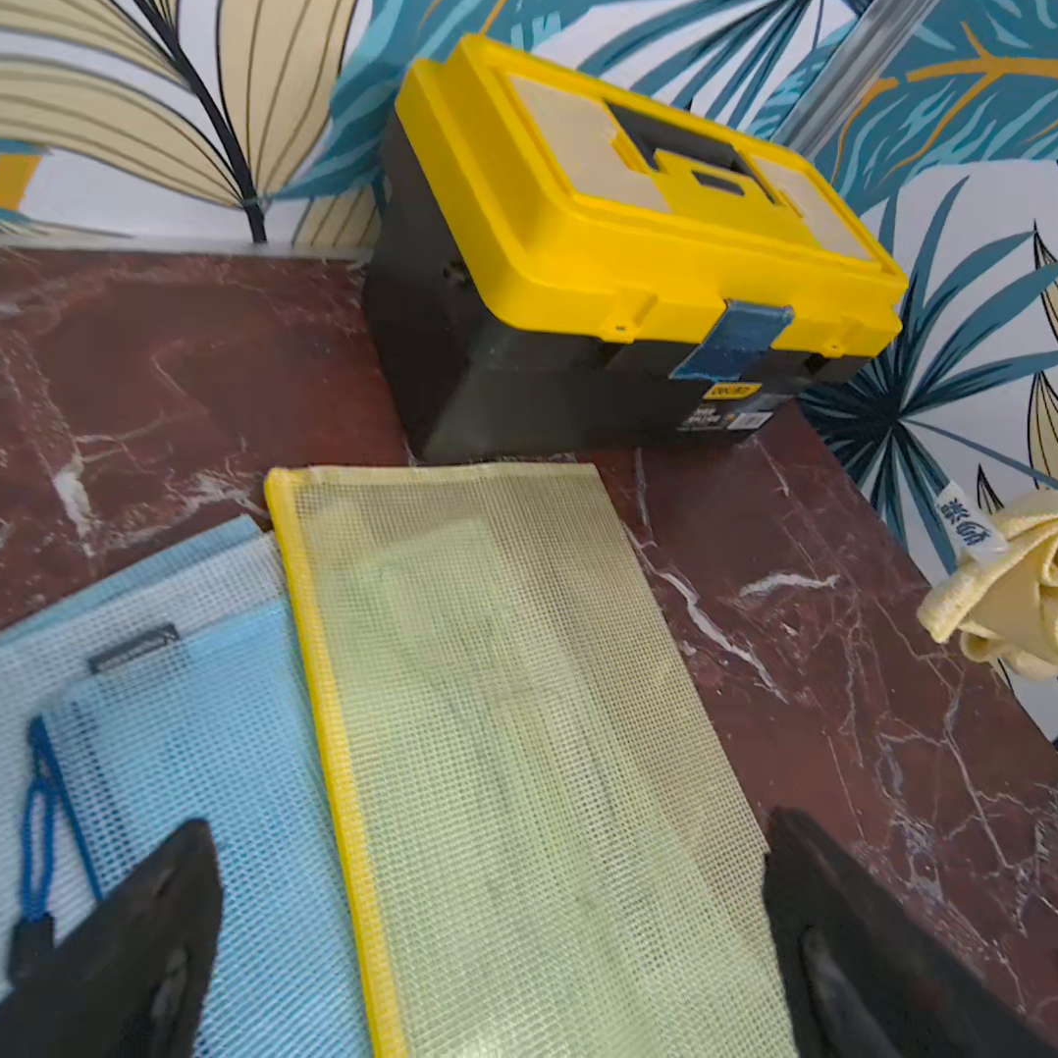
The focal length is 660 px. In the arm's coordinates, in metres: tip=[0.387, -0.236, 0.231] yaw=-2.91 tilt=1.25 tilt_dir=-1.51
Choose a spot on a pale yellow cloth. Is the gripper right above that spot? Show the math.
Pale yellow cloth: at (1040, 609)
Spot straight below the gripper: (227, 995)
Gap right in the picture ≈ 0.243 m
Gap up in the picture ≈ 0.106 m
Picture right, in the arm's axes = (cos(yaw), sin(yaw)) = (cos(-2.91), sin(-2.91)) = (-0.973, -0.230)
Picture up, in the arm's axes = (-sin(yaw), cos(yaw)) = (0.230, -0.973)
Move = gap right × picture right + gap up × picture up = 0.243 × (-0.973, -0.230) + 0.106 × (0.230, -0.973) = (-0.212, -0.159) m
New position = tip + move = (0.387, -0.236) + (-0.212, -0.159) = (0.175, -0.395) m
Distance to move = √((-0.212)² + (-0.159)²) = 0.265 m
Lined up (within 0.02 m)? 0.265 ≥ 0.02, so no
